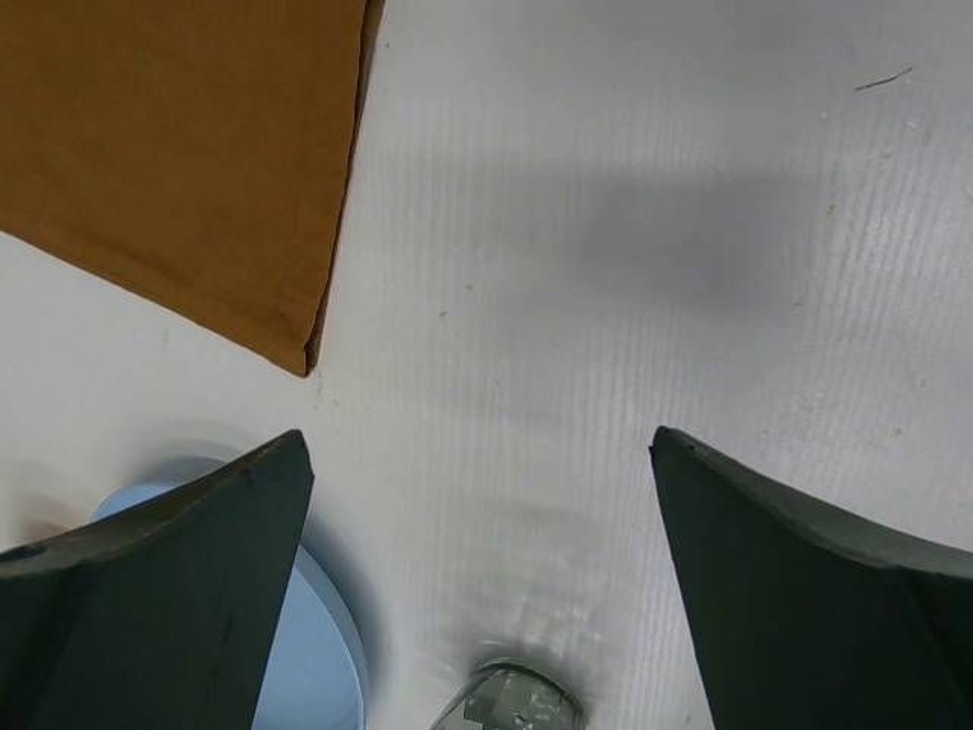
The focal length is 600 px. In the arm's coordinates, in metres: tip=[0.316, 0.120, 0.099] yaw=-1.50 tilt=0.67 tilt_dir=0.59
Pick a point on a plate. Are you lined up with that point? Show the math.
Plate: pixel (312, 654)
Spot straight below the gripper: (568, 355)
Error right in the picture ≈ -0.135 m
Error up in the picture ≈ -0.185 m
Picture right, in the arm's axes = (cos(yaw), sin(yaw)) = (cos(-1.50), sin(-1.50)) = (0.071, -0.997)
Picture up, in the arm's axes = (-sin(yaw), cos(yaw)) = (0.997, 0.071)
Move = error right * picture right + error up * picture up = -0.135 * (0.071, -0.997) + (-0.185) * (0.997, 0.071) = (-0.194, 0.121) m
Goal = tip + move = (0.316, 0.120) + (-0.194, 0.121) = (0.122, 0.241) m
Distance to move = sqrt((-0.194)^2 + 0.121^2) = 0.229 m
Lined up (within 0.02 m)? 0.229 >= 0.02, so no
